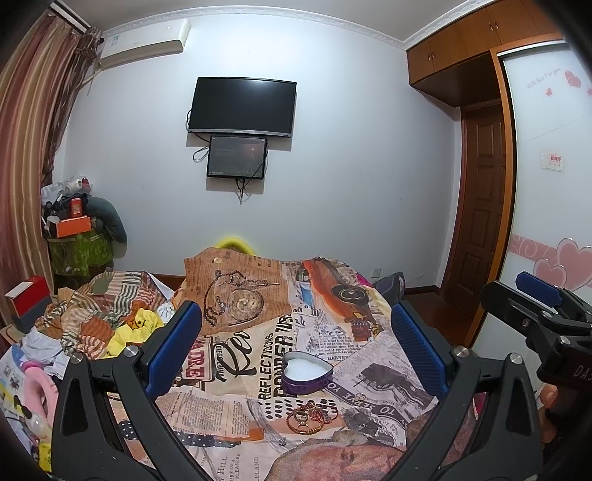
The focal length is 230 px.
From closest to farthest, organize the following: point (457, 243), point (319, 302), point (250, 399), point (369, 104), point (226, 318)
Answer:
point (250, 399), point (226, 318), point (319, 302), point (369, 104), point (457, 243)

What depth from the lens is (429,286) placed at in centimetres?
215.5

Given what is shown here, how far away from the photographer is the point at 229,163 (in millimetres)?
1429

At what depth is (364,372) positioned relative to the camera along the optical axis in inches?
15.51

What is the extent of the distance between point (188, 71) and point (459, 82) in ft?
7.20

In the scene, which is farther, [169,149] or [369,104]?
[369,104]

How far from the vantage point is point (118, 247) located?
1.44 metres

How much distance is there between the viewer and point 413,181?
1.81 m

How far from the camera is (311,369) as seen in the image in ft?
1.26

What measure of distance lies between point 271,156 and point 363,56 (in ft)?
4.13

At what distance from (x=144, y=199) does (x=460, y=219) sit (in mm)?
2796

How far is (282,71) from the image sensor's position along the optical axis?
1.40 m

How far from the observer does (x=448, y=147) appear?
1.81 metres

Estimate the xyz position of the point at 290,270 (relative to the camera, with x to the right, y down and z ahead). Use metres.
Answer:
(-0.030, 0.149, 1.052)

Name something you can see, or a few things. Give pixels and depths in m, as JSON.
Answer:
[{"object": "printed cloth", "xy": [370, 370], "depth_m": 0.401}]

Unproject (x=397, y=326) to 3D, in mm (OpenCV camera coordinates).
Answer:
(52, 45, 102)

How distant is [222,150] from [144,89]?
936mm

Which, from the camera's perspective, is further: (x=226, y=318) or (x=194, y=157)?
(x=194, y=157)
